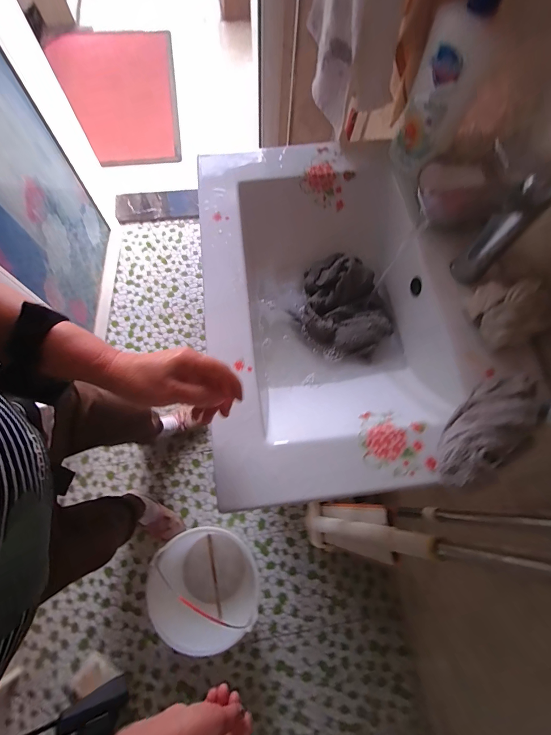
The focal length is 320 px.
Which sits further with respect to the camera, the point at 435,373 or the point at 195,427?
the point at 195,427

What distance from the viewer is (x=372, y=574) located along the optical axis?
106.0 cm

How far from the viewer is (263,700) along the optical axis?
98.7cm

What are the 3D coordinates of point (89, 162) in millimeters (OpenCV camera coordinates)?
(-875, -962, 1504)

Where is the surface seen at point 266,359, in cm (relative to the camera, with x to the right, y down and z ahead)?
(-1.5, -1.4, 55.1)

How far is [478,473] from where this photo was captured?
1.126 ft

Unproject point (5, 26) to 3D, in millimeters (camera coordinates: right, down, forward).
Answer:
(-1050, -1328, 1248)

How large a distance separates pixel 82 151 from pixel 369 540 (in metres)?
1.935

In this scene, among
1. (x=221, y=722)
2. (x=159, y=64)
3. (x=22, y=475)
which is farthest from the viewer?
(x=159, y=64)

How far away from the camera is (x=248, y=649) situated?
3.361ft

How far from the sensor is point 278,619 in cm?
104.6

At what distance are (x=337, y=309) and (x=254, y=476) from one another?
1.076 ft

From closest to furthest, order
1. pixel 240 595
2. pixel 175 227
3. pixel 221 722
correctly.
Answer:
pixel 221 722, pixel 240 595, pixel 175 227

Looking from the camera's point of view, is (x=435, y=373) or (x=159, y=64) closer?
(x=435, y=373)

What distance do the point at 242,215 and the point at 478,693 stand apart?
4.190 ft

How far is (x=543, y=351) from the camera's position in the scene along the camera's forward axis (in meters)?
0.430

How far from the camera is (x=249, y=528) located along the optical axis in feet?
3.664

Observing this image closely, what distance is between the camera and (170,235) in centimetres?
149.9

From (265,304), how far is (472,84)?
414mm

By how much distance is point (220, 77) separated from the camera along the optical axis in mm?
2071

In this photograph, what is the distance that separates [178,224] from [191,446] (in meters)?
1.035

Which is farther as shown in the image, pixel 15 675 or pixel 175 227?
pixel 175 227

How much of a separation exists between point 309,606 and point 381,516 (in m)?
0.616
